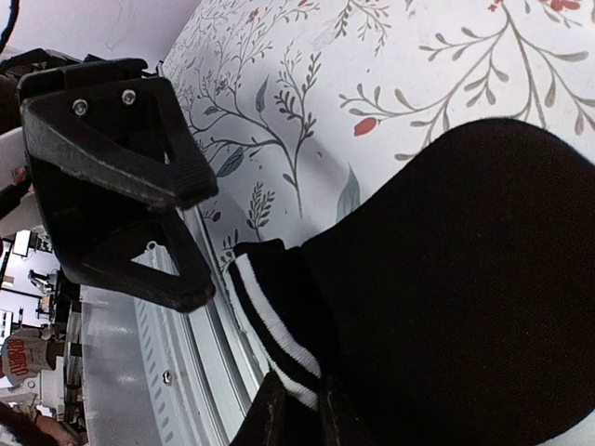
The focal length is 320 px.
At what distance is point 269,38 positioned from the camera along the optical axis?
199 mm

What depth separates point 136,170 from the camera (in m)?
0.08

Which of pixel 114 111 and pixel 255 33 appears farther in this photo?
pixel 255 33

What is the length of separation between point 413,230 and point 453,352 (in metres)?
0.04

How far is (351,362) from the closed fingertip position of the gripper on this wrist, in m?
0.02

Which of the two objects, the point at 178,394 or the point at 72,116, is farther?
the point at 178,394

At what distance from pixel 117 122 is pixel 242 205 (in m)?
0.08

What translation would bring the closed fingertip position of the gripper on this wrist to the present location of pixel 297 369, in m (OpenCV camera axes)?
(-0.002, -0.012, -0.014)

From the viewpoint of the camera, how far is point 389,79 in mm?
112

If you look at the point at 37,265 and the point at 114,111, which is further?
the point at 37,265

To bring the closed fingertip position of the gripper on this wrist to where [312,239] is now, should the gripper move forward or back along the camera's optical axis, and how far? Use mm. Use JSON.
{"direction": "forward", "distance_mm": 24}

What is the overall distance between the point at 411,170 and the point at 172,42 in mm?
657

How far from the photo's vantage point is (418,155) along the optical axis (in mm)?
93

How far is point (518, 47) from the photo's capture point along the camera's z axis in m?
0.07

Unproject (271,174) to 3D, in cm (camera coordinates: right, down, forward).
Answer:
(-1.3, -2.2, 15.2)

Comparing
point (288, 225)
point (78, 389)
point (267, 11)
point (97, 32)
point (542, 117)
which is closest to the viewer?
point (542, 117)

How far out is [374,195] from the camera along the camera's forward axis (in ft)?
0.33

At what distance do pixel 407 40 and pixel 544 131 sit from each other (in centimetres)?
6.9

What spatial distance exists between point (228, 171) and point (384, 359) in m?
0.14

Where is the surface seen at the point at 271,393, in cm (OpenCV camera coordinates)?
(-0.7, 4.4, 7.3)

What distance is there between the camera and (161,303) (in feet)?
0.33

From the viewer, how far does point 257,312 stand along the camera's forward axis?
0.291 feet

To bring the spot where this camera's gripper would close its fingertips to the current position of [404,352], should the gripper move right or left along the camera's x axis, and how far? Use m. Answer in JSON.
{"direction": "right", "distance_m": 0.027}

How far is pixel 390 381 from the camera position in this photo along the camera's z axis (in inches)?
3.06

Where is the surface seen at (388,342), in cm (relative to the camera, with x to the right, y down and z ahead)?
(2.5, 3.4, 8.2)

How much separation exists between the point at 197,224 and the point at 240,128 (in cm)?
6.7

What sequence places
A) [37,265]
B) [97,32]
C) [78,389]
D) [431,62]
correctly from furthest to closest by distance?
[37,265] → [78,389] → [97,32] → [431,62]
